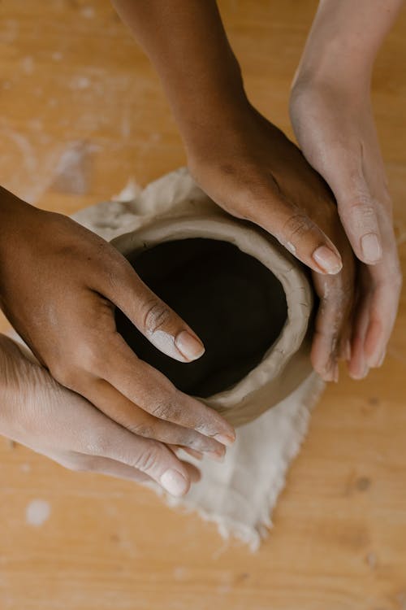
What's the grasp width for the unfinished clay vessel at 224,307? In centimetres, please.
12 centimetres or so.
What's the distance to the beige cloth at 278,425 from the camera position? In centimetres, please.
It's 65 centimetres away.
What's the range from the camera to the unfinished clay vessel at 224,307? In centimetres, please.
Its depth is about 58 centimetres.
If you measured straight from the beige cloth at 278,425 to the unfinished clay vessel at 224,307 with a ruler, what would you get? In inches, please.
4 inches or so.
